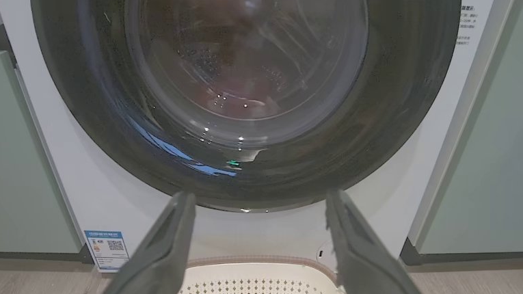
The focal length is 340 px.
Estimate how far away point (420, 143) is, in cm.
50.6
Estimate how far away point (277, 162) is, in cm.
49.8
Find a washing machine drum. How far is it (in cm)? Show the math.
Position in the image: (248, 40)
Opposite edges: (48, 66), (448, 66)
Size in the image = 448 − 48 = 400 px
Physical size ≈ 47.9 cm
Depth = focal length × physical size / size in the image = 340 × 47.9 / 400 = 40.7 cm
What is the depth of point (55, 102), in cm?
46.1
